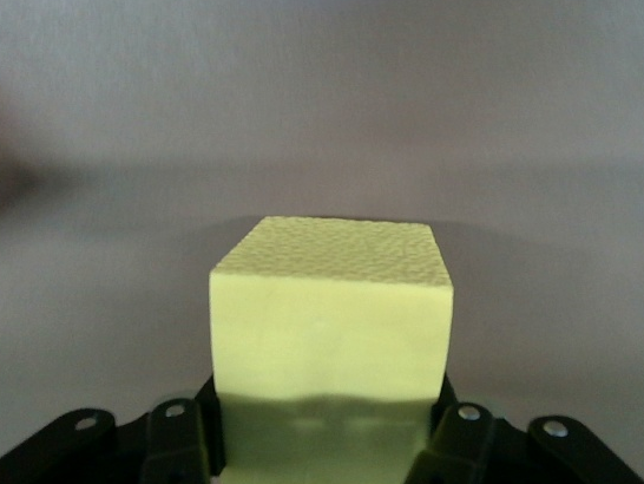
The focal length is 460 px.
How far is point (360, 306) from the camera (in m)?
0.11
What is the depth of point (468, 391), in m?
0.20
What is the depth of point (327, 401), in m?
0.12
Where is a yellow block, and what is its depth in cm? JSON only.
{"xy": [332, 309], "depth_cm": 10.9}
